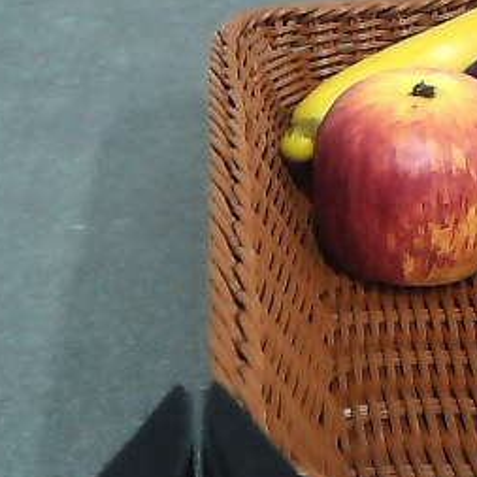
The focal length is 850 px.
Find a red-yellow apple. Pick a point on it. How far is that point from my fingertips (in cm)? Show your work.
Where the fingertips would meet: pixel (205, 410), depth ≈ 12.3 cm
Red-yellow apple: pixel (417, 146), depth ≈ 27.0 cm
Ahead = object depth − fingertip depth = 27.0 − 12.3 = 14.7 cm
Right of the fingertips ≈ 6.8 cm
Down from the fingertips ≈ -4.8 cm
Total distance = √(ahead² + right² + down²) = √(14.7² + 6.8² + (-4.8)²) = 16.9 cm
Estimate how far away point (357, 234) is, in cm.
28.8
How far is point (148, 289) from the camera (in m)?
0.332
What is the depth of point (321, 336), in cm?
28.0
